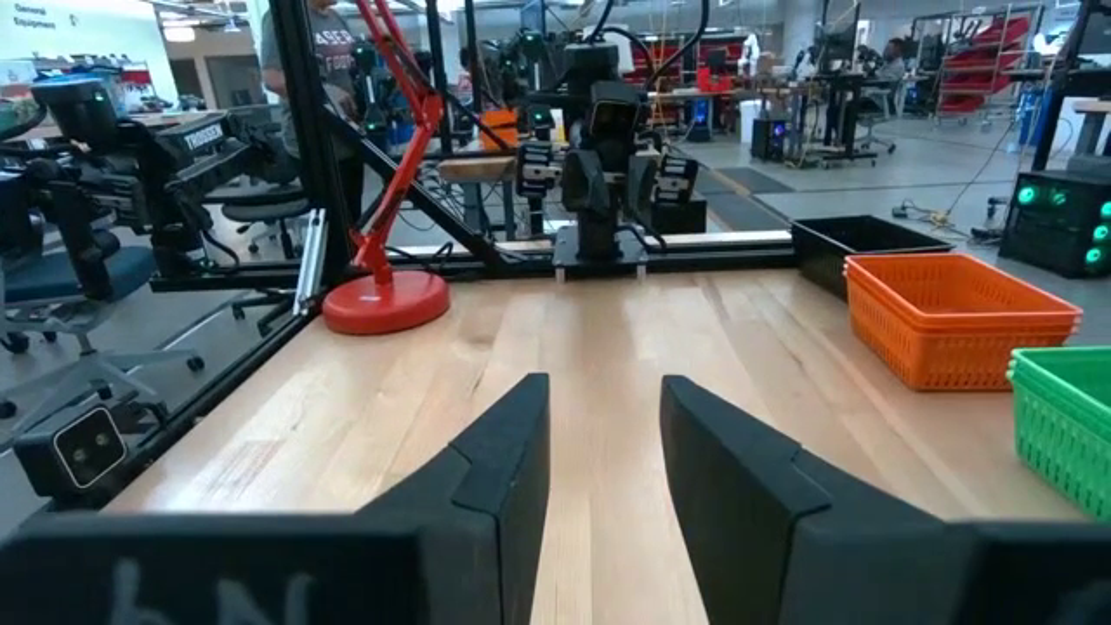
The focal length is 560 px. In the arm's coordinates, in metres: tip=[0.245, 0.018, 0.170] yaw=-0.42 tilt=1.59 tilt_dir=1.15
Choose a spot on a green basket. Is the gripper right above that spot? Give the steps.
Green basket: at (1059, 375)
Where the gripper would land: below the image
Error right in the image ~ 0.293 m
Error up in the image ~ 0.216 m
Image right, in the arm's axes = (cos(yaw), sin(yaw)) = (cos(-0.42), sin(-0.42)) = (0.913, -0.408)
Image up, in the arm's axes = (-sin(yaw), cos(yaw)) = (0.408, 0.913)
Move = error right * image right + error up * image up = 0.293 * (0.913, -0.408) + 0.216 * (0.408, 0.913) = (0.356, 0.078) m
Goal = tip + move = (0.245, 0.018) + (0.356, 0.078) = (0.601, 0.096) m
Distance to move = sqrt(0.356**2 + 0.078**2) = 0.364 m
Lined up (within 0.02 m)? 0.364 >= 0.02, so no
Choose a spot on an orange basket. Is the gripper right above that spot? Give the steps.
Orange basket: at (927, 341)
Where the gripper would land: below the image
Error right in the image ~ 0.262 m
Error up in the image ~ 0.296 m
Image right, in the arm's axes = (cos(yaw), sin(yaw)) = (cos(-0.42), sin(-0.42)) = (0.913, -0.408)
Image up, in the arm's axes = (-sin(yaw), cos(yaw)) = (0.408, 0.913)
Move = error right * image right + error up * image up = 0.262 * (0.913, -0.408) + 0.296 * (0.408, 0.913) = (0.360, 0.163) m
Goal = tip + move = (0.245, 0.018) + (0.360, 0.163) = (0.605, 0.181) m
Distance to move = sqrt(0.360**2 + 0.163**2) = 0.395 m
Lined up (within 0.02 m)? 0.395 >= 0.02, so no
